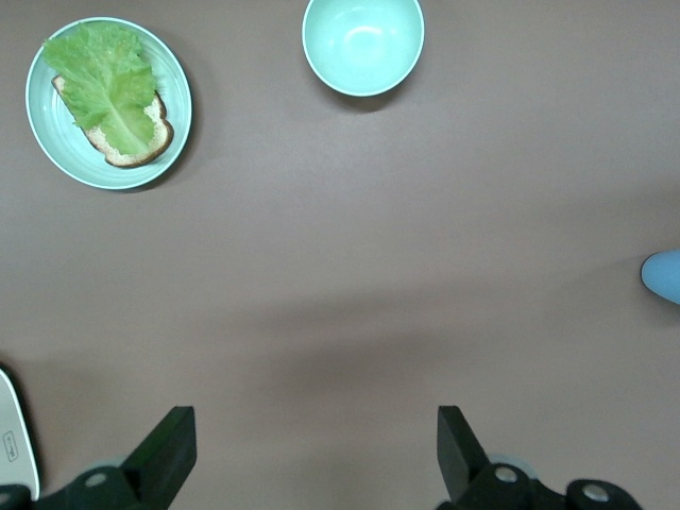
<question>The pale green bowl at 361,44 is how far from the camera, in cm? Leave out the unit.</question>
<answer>49.0</answer>
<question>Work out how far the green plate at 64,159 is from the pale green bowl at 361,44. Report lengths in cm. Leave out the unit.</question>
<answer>39.0</answer>
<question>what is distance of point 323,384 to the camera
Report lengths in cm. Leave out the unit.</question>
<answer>55.7</answer>
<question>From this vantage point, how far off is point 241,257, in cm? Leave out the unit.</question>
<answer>53.4</answer>
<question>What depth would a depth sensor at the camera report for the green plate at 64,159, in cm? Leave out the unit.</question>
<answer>50.2</answer>
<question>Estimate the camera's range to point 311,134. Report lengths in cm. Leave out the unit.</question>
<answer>51.1</answer>
